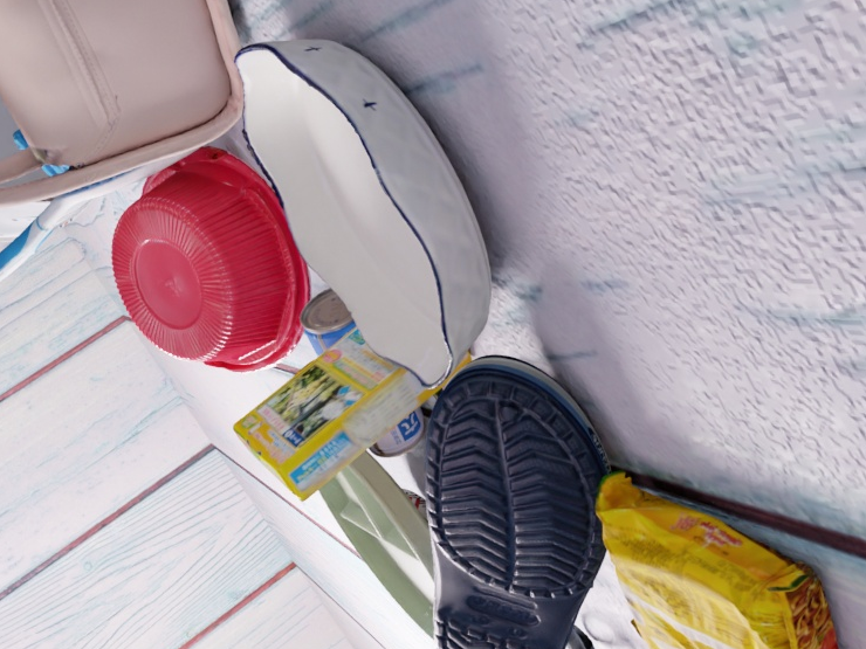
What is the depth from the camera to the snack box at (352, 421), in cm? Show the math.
Opposite edges: (300, 499), (447, 380)
Real span parallel to the image plane ≈ 12.0 cm
Span in the image = √((447 - 300)² + (499 - 380)²) = 189 px
Focal length ≈ 1070 px
Depth = focal length · real span / span in the image = 1070 · 12.0 / 189 = 67.9 cm
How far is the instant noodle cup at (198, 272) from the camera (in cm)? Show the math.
Opposite edges: (210, 147), (210, 365)
Real span parallel to the image plane ≈ 17.4 cm
Span in the image = 365 - 147 = 218 px
Depth = focal length · real span / span in the image = 1070 · 17.4 / 218 = 85.4 cm
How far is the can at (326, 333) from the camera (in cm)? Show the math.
Opposite edges: (318, 292), (410, 451)
Real span parallel to the image plane ≈ 13.8 cm
Span in the image = √((410 - 318)² + (451 - 292)²) = 184 px
Depth = focal length · real span / span in the image = 1070 · 13.8 / 184 = 80.2 cm
